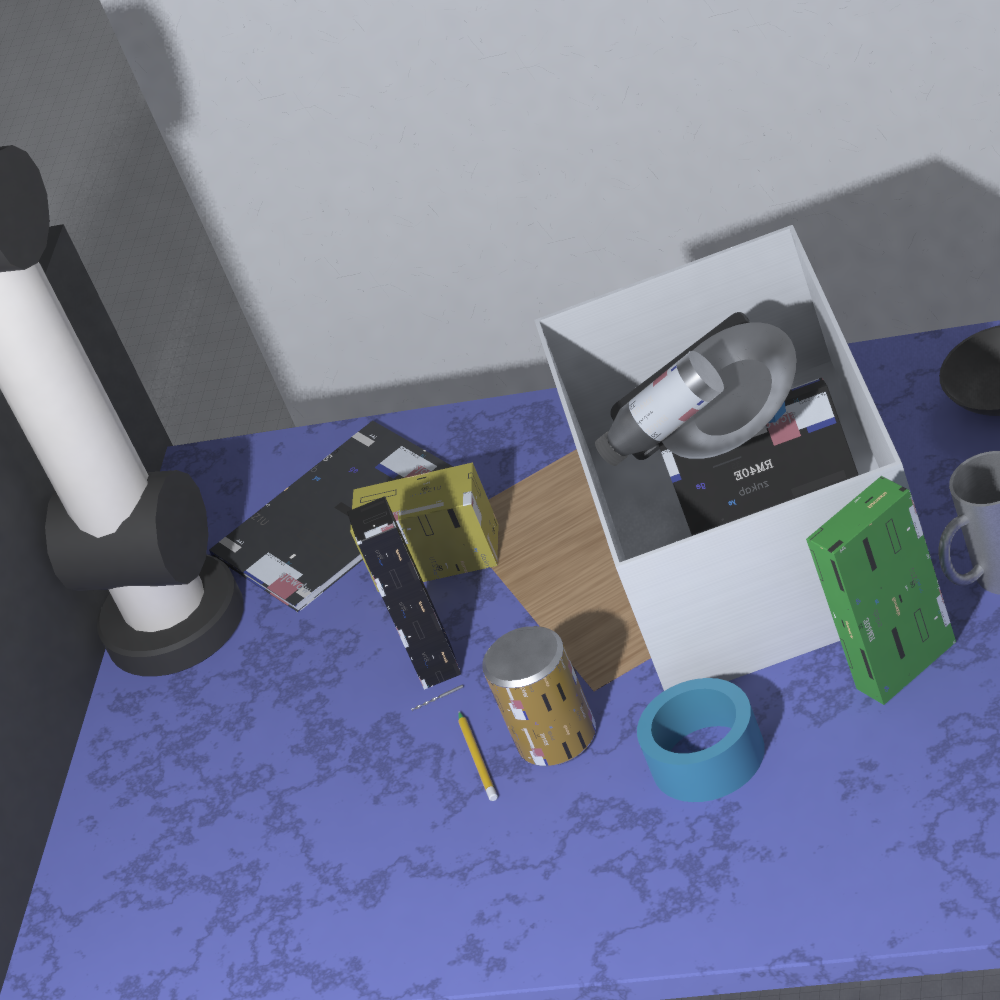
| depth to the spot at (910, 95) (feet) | 11.3 |
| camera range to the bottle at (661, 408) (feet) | 9.8 |
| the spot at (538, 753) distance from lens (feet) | 9.5 |
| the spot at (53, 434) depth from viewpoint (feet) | 9.9 |
